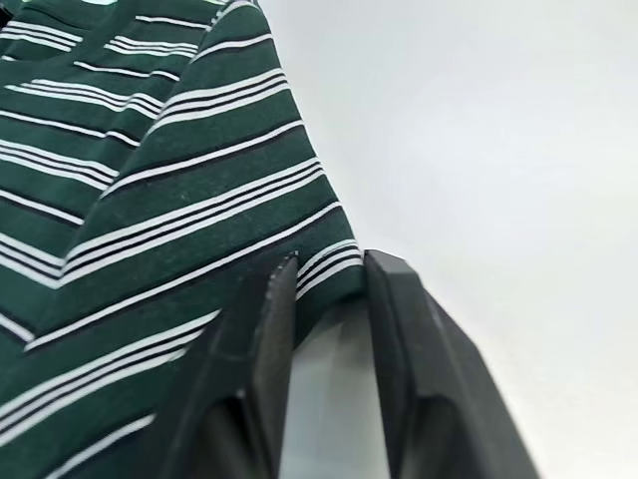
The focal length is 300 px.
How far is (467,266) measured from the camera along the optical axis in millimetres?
102

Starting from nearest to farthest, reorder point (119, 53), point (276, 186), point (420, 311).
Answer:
point (420, 311), point (276, 186), point (119, 53)

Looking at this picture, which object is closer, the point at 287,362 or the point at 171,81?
the point at 287,362

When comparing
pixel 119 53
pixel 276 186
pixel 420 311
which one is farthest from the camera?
pixel 119 53

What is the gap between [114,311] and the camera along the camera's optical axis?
0.297ft

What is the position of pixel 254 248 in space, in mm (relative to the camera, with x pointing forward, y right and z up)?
(102, -23, 2)

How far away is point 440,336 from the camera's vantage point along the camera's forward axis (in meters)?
0.060

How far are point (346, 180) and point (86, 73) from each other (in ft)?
0.480

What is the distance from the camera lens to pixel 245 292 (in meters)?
0.070

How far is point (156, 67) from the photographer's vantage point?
14.6cm

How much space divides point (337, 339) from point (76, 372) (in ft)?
0.253

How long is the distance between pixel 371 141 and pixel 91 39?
0.545 feet

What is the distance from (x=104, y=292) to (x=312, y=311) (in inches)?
2.52

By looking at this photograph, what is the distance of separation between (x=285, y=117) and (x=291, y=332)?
3.51 inches

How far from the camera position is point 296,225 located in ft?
0.348

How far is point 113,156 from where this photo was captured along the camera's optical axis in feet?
0.414

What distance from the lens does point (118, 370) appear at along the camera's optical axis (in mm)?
86

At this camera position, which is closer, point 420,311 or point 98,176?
point 420,311

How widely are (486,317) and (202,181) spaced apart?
4.22 inches

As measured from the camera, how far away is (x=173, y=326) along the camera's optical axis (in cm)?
9.1

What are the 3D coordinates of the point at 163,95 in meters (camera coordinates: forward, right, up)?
(0.137, -0.072, 0.072)

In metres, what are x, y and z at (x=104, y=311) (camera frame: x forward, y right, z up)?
(0.091, -0.065, -0.017)

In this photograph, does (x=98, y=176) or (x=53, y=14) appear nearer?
(x=98, y=176)
